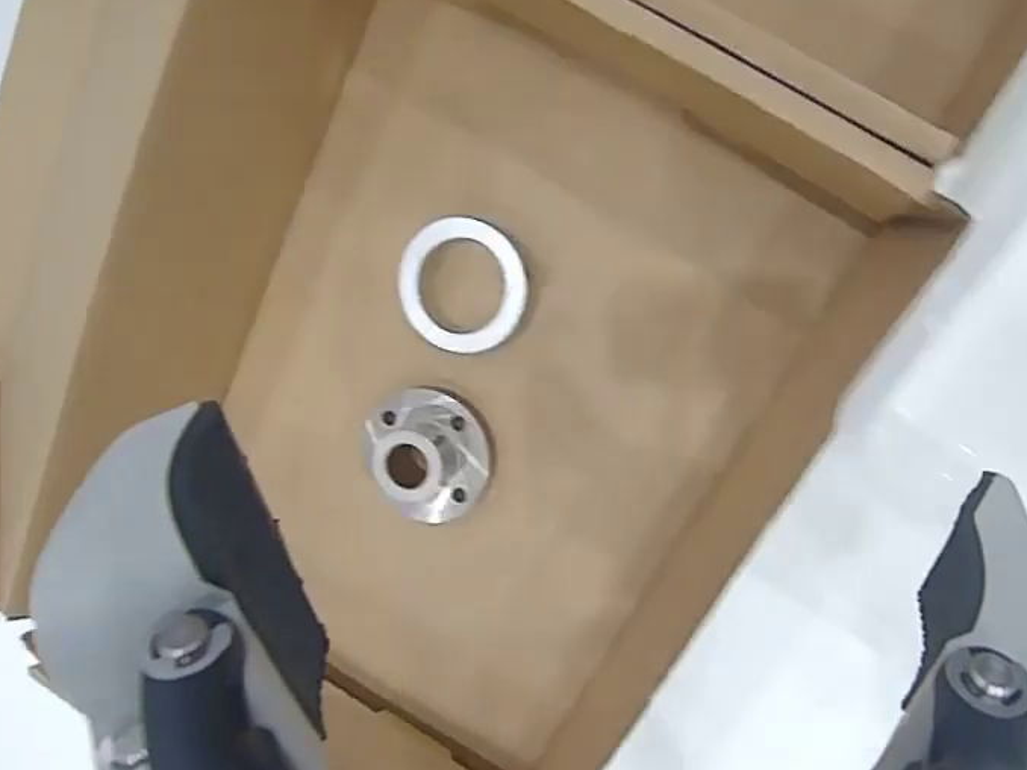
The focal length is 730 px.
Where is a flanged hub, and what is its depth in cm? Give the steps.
Position in the image: (423, 452)
Endpoints: (398, 392), (461, 517)
Apparent span = √((461 − 398)² + (517 − 392)²) = 140 px
Actual span ≈ 5.7 cm
Depth = focal length × actual span ÷ apparent span = 730 × 5.7 ÷ 140 = 29.7 cm
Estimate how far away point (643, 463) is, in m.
0.282
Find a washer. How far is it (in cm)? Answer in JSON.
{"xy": [462, 284], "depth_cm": 27.9}
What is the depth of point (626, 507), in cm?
28.8
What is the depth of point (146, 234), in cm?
25.0
